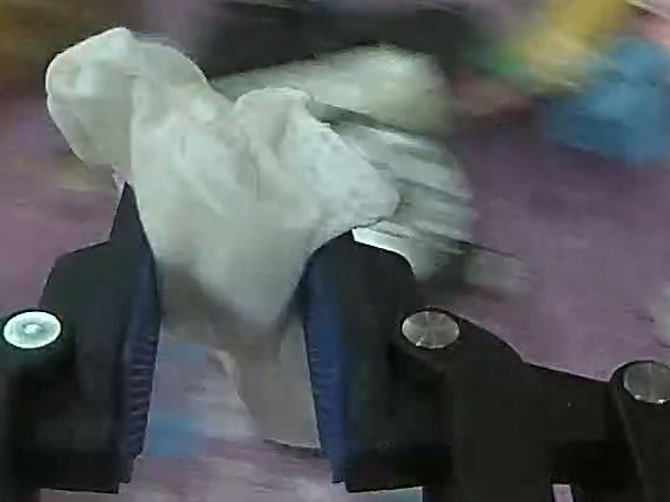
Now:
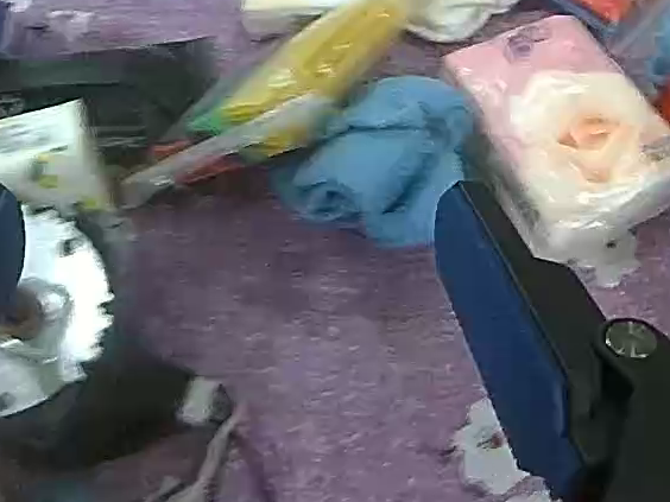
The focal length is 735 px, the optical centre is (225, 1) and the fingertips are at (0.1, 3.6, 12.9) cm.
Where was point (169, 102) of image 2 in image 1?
[456, 49]
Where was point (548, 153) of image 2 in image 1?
out of view
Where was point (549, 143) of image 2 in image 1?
out of view
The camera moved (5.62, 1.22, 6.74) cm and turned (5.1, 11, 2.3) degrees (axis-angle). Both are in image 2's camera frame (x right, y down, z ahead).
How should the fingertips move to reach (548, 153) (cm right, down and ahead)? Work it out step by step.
Same point in image 1: out of view, so can't triangulate
Depth ≈ 19.4 cm
Right of the camera ≈ 9.3 cm
Down from the camera ≈ 4.4 cm
Offset = (right, down, depth) - fingertips = (9.3, 4.4, 19.4) - (0.1, 3.6, 12.9) = (9.2, 0.8, 6.5) cm
Would closing now pinch that exact spot? no
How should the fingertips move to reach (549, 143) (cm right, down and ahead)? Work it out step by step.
Same point in image 1: out of view, so can't triangulate
Depth ≈ 19.6 cm
Right of the camera ≈ 9.4 cm
Down from the camera ≈ 4.1 cm
Offset = (right, down, depth) - fingertips = (9.4, 4.1, 19.6) - (0.1, 3.6, 12.9) = (9.3, 0.5, 6.7) cm
Would closing now pinch that exact spot? no
